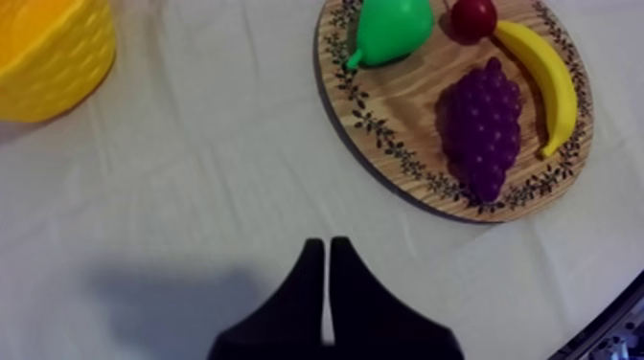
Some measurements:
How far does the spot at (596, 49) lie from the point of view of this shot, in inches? I'd estimate 15.1in.
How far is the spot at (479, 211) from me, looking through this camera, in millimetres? Roughly 310mm from the viewpoint.
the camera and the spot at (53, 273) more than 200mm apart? Yep
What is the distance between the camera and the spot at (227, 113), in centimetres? 32.6cm.
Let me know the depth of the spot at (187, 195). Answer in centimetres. 30.7cm.
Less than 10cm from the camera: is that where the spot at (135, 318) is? Nope
